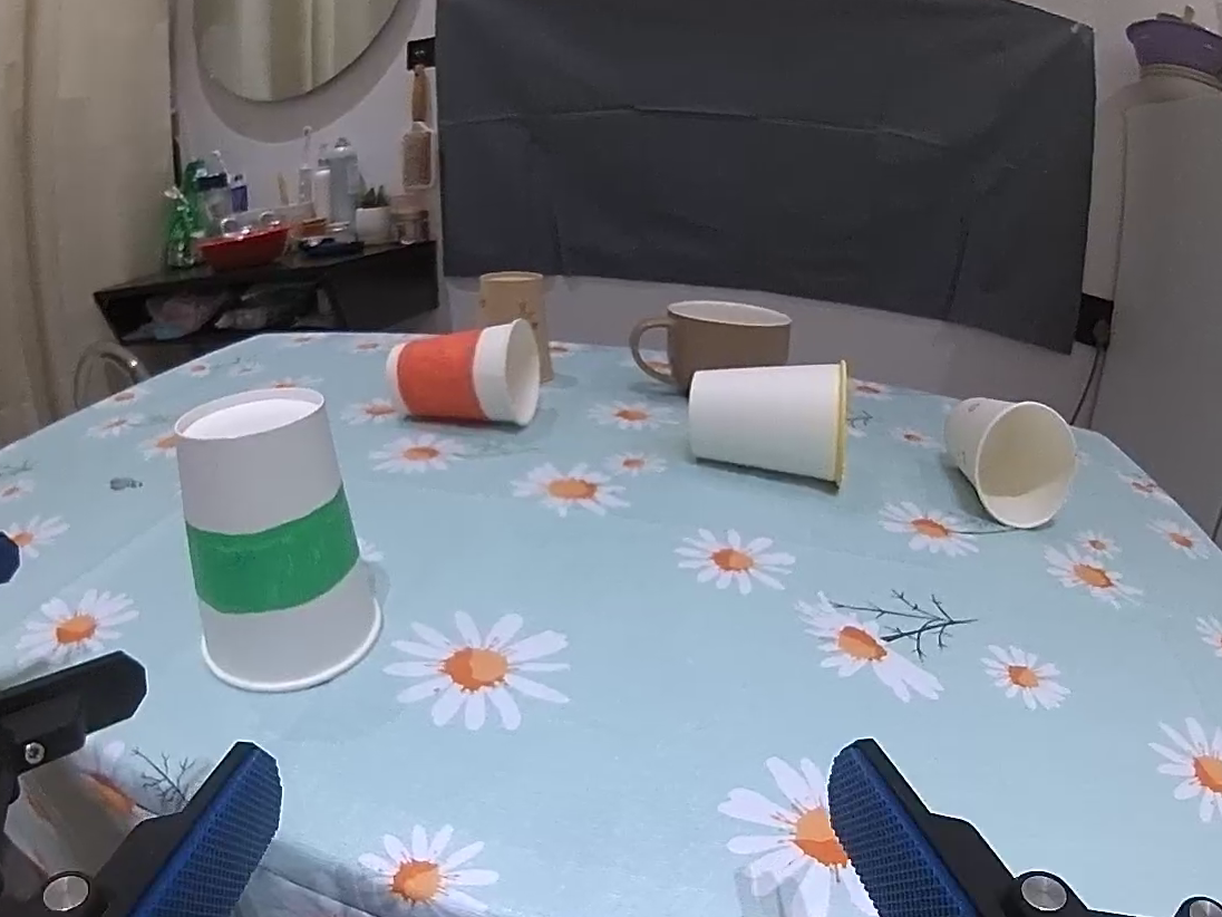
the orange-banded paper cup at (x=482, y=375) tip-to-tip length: 10 centimeters
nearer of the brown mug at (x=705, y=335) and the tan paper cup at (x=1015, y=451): the tan paper cup
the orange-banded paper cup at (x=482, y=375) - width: 6 centimeters
